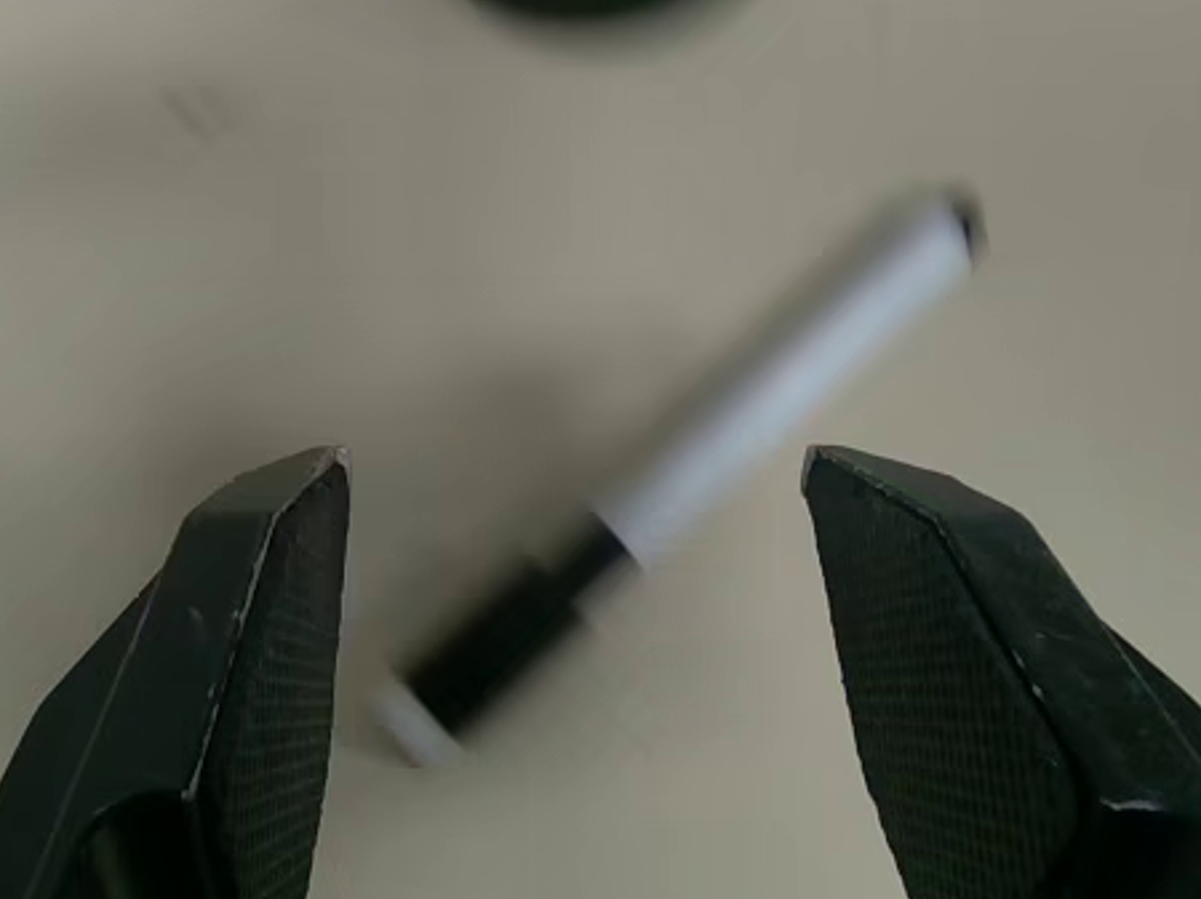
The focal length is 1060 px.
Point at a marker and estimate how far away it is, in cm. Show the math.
Location: (882, 284)
Endpoints: (396, 737), (969, 201)
Size in the image = √((969 - 396)² + (737 - 201)²) = 785 px
True size ≈ 11.1 cm
Distance from the camera = focal length · true size / size in the image = 1060 · 11.1 / 785 = 15.0 cm
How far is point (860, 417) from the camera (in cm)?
14.6
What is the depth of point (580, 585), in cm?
14.3
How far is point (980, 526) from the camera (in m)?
0.077
